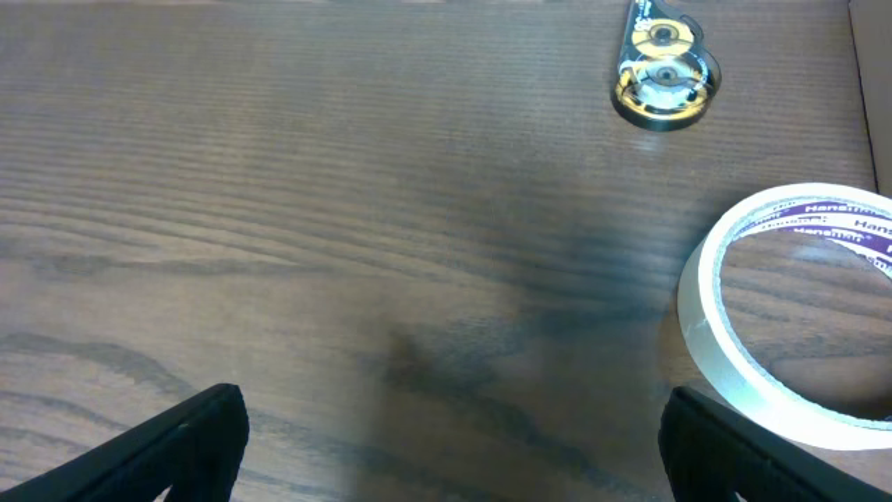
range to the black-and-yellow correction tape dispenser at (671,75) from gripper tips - 7.7 in
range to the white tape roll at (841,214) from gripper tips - 6.7 in
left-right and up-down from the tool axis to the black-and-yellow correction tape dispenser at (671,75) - right: 4.1 in / up: 2.1 in
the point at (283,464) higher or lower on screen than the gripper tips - lower
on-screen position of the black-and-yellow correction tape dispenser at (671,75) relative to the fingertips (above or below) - above
